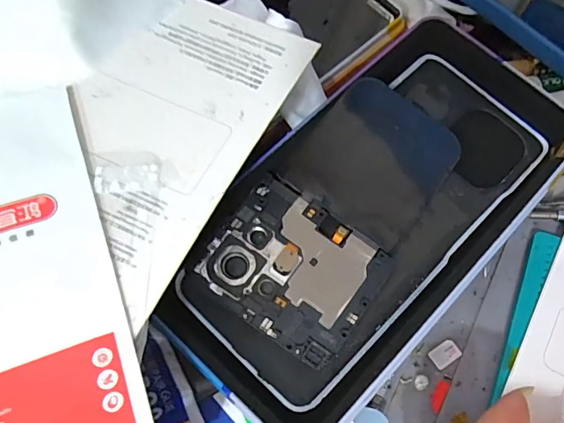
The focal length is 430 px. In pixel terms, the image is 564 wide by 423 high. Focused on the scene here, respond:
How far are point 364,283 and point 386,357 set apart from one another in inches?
1.21

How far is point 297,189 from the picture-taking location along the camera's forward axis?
0.604ft

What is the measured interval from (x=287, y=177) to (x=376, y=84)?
61 millimetres

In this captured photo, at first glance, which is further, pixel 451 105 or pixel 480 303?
pixel 451 105

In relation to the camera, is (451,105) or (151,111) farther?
(451,105)

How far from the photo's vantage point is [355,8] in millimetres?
250

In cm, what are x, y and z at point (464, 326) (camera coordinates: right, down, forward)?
(8.1, 5.1, 17.7)

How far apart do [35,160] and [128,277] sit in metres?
0.06

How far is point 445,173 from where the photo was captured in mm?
187

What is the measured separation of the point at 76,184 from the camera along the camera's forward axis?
16.5 cm

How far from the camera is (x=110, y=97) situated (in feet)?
0.60

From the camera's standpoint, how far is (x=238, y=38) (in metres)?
0.19

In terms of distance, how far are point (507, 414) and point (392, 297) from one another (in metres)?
0.06

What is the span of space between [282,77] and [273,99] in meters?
0.01

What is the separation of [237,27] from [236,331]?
0.12m

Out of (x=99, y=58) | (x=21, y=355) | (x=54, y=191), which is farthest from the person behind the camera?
(x=99, y=58)

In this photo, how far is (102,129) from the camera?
0.580 ft

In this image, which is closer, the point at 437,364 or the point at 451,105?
the point at 437,364

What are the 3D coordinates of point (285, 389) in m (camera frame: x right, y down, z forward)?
(0.002, 0.067, 0.159)

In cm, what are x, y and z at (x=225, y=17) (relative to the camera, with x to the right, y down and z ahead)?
(-2.0, -7.6, 19.3)

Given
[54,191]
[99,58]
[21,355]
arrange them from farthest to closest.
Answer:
[99,58] > [54,191] > [21,355]

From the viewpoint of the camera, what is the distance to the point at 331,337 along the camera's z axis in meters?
0.16

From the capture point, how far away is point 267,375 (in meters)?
0.16
